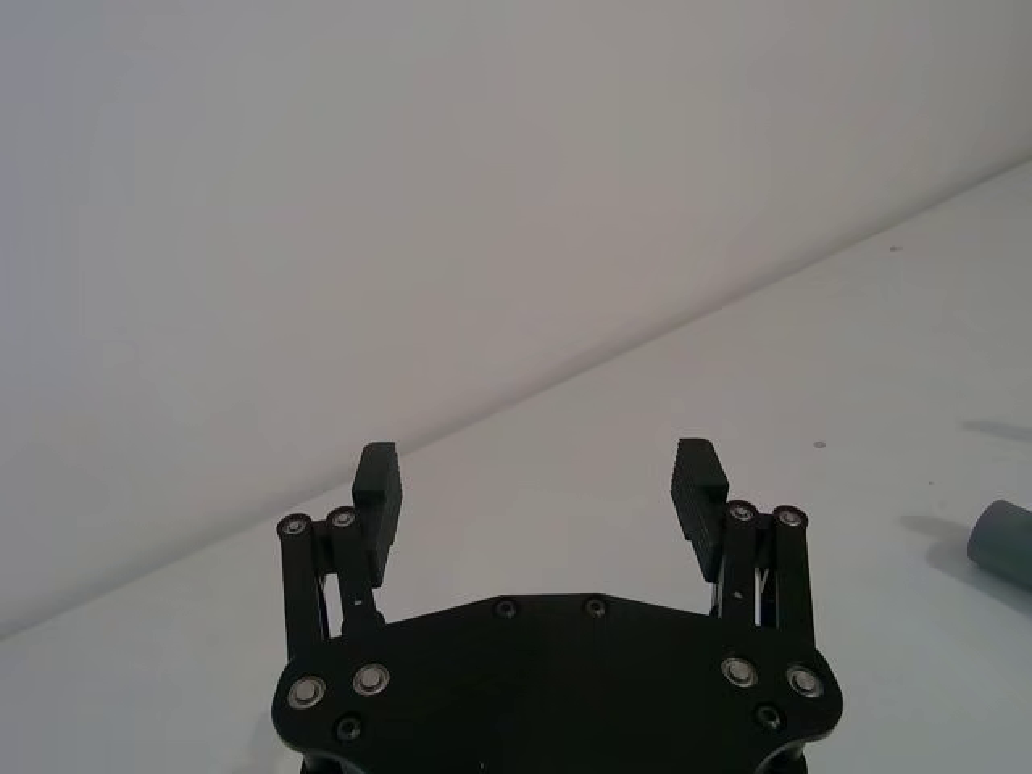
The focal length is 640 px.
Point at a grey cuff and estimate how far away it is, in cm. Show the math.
Position in the image: (1003, 540)
Edge pixels: (998, 500), (998, 578)
Size in the image = 578 − 500 = 78 px
True size ≈ 2.9 cm
Distance from the camera = focal length × true size / size in the image = 640 × 2.9 / 78 = 23.8 cm
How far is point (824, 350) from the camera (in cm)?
42.2
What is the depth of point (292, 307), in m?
0.337
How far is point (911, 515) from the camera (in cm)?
28.5
